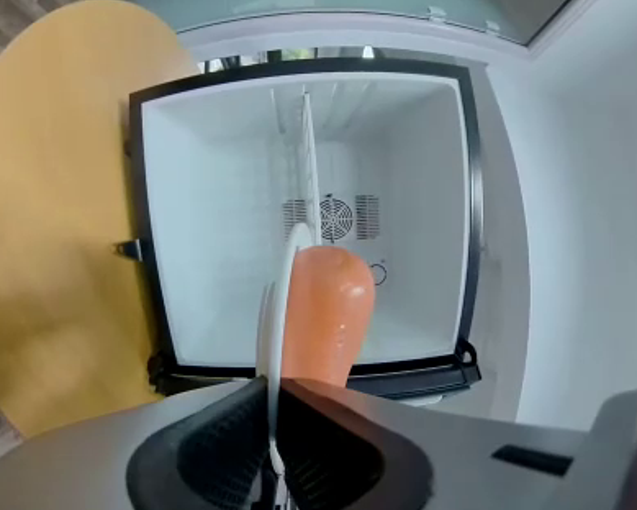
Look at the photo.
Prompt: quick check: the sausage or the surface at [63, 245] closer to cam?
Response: the sausage

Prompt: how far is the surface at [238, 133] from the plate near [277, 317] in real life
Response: 16.5 in

